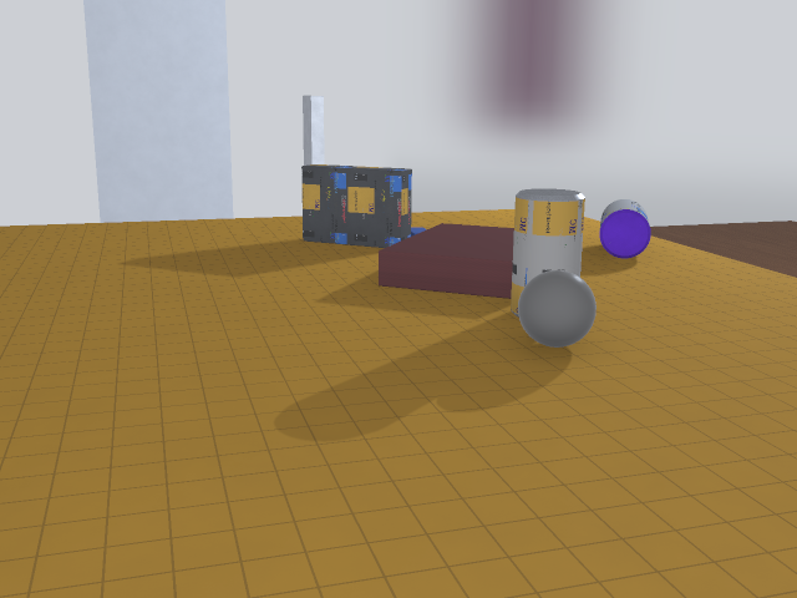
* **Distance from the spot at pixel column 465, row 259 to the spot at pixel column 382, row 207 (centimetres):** 29.0
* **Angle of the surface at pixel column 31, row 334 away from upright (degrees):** 90
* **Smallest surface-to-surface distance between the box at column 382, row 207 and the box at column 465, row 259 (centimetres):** 5.8
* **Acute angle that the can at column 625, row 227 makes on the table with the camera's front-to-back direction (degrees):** 14
